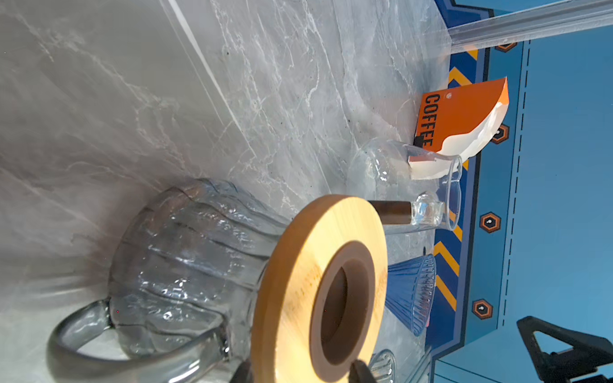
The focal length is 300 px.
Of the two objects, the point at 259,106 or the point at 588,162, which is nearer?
the point at 259,106

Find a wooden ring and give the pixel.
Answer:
(317,315)

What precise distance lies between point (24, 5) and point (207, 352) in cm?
15.0

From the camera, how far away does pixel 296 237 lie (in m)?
0.111

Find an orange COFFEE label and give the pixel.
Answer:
(457, 119)

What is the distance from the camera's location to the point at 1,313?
12.3 centimetres

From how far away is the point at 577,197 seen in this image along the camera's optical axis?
638 mm

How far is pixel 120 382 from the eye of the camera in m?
0.091

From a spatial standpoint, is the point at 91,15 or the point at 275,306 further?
the point at 91,15

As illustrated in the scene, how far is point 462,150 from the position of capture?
0.487m

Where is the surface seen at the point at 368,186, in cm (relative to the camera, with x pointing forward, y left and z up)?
(40.2, -8.2, 0.5)

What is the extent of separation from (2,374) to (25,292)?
33mm

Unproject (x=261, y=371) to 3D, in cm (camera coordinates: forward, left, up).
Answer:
(10.3, 1.6, -5.8)

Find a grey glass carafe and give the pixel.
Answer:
[186,268]

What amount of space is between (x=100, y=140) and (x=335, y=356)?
0.494ft

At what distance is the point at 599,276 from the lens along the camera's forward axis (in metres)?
0.613

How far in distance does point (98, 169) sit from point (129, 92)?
0.136 ft

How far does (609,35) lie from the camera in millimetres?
623

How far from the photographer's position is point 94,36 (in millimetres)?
146

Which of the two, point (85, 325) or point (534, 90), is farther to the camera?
point (534, 90)
